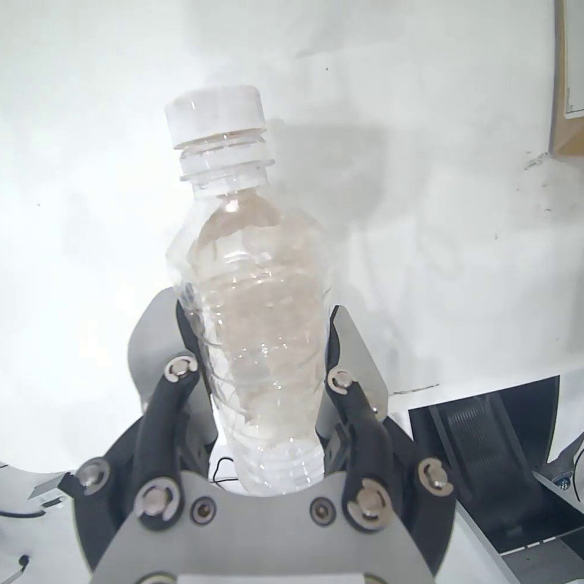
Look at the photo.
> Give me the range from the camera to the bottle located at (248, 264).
89 millimetres
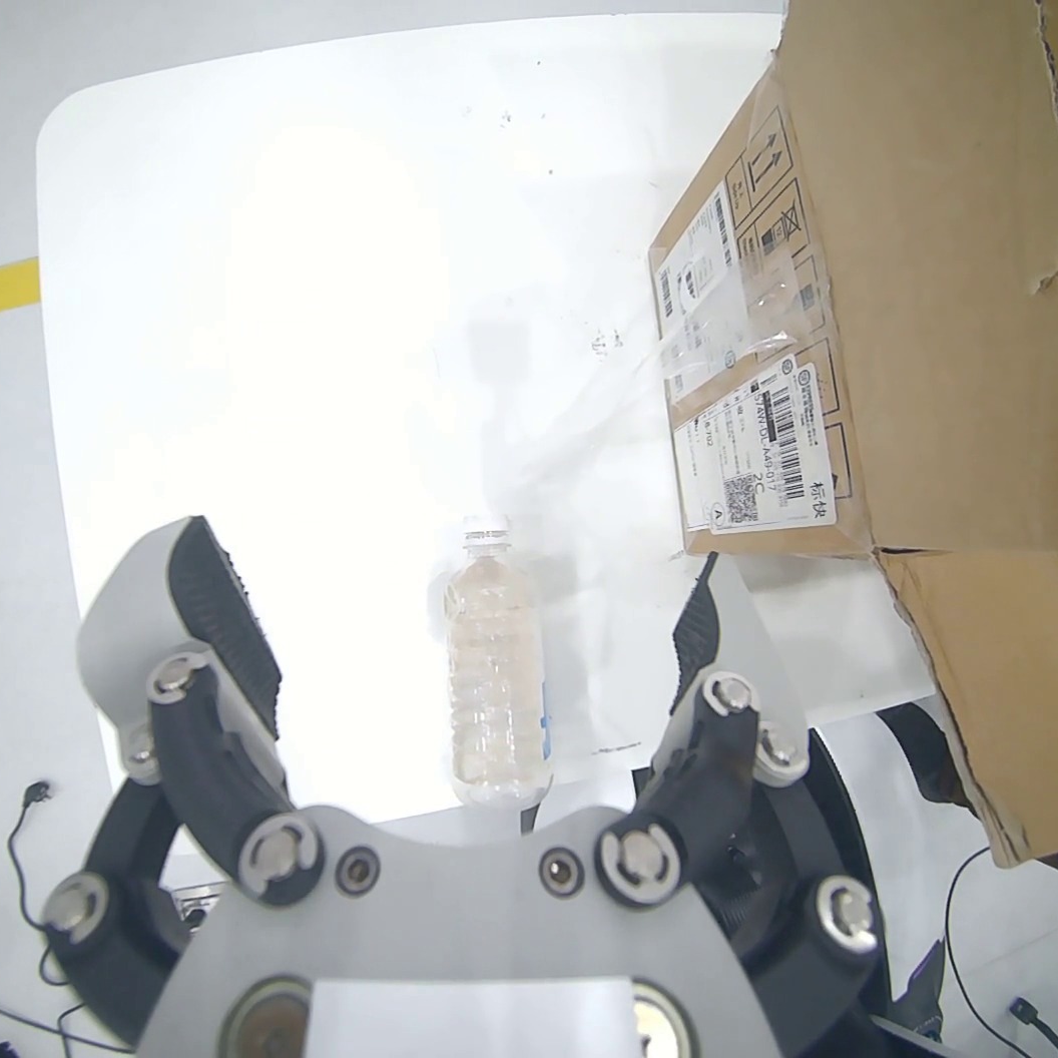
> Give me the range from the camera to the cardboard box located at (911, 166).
144 millimetres
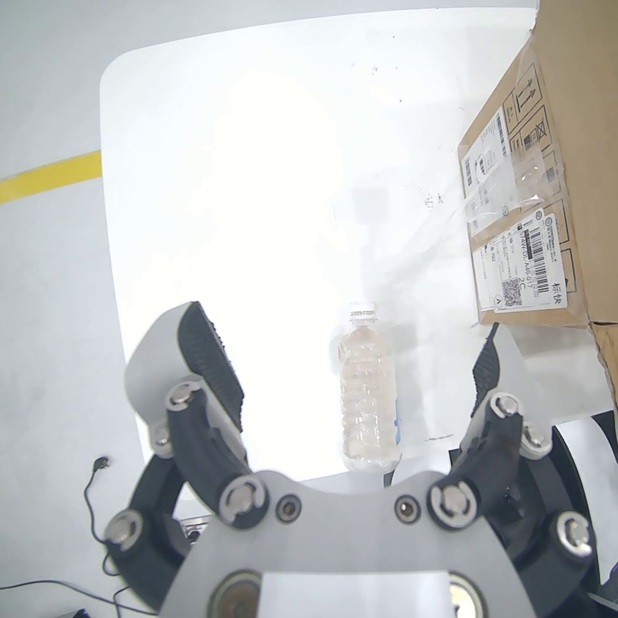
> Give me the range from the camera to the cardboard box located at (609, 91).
143 millimetres
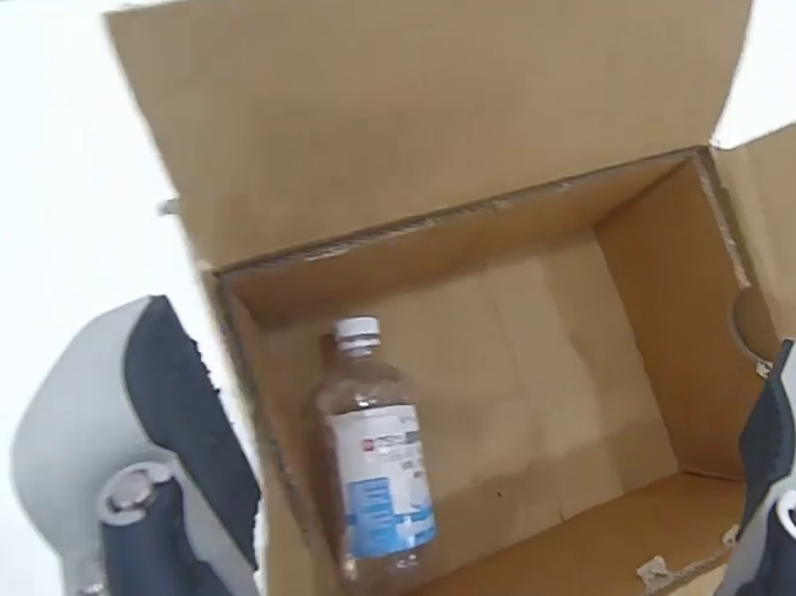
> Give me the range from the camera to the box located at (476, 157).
300 millimetres
